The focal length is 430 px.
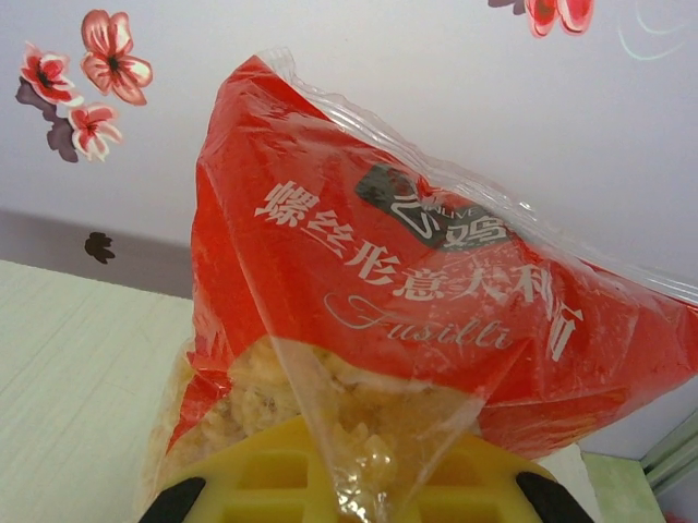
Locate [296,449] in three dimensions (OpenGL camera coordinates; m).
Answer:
(-0.009, -0.032, -0.071)

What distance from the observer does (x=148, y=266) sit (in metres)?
0.462

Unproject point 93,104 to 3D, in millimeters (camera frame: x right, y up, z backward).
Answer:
(-220, 135, -358)

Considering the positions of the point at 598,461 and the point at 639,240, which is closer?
the point at 639,240

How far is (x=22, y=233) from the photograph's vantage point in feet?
1.478

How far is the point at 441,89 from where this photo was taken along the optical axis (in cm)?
32.6

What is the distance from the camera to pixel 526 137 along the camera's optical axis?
340 mm

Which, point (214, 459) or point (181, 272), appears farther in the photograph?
point (181, 272)

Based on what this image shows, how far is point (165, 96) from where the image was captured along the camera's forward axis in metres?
0.349

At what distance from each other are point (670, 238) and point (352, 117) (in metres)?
0.304

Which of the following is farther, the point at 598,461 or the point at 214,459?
the point at 598,461

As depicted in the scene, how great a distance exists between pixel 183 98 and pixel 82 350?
229 mm

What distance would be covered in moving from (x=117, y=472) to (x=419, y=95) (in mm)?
306

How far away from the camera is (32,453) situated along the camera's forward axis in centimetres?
16.5

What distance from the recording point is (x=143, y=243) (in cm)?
44.4

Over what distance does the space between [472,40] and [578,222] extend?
0.187m

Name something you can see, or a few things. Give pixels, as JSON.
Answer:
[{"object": "red bag", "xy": [414, 294]}]

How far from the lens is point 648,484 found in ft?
1.872
